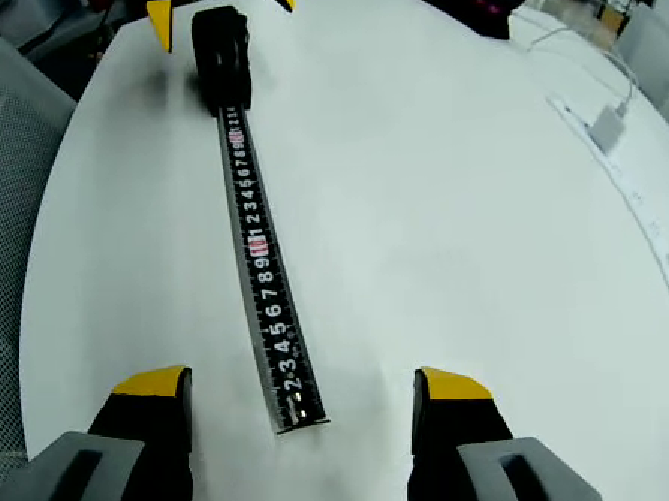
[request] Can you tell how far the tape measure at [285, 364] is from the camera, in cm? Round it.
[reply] About 14 centimeters.
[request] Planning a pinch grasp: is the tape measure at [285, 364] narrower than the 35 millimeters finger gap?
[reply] Yes.
